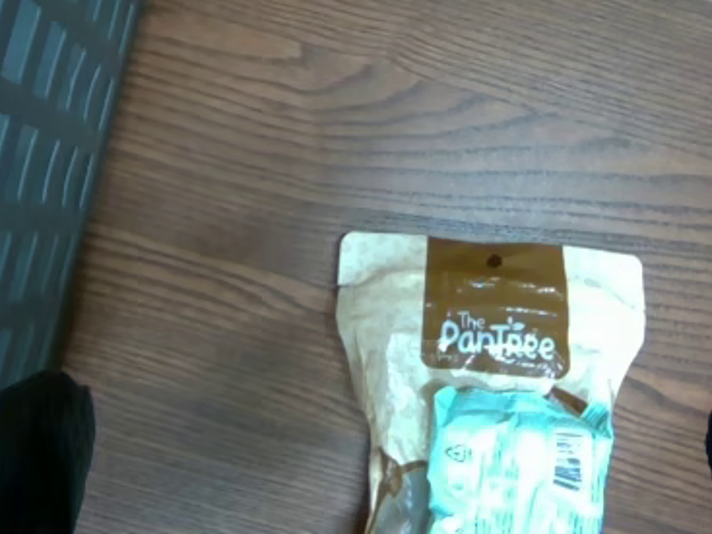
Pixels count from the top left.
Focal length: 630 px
in my own camera frame should I move up or down so I'm pointing straight at the barcode at (569, 439)
down

Is the snack pouch at (491, 331) sitting left or right of the fingertips?
right

would 200 mm of forward travel leave the gripper short of the barcode at (569, 439)
no

What's the forward offset of the snack pouch at (491, 331) from the fingertips along the tool axis, in mm?
165

The barcode at (569, 439) — left of the gripper or not?
no

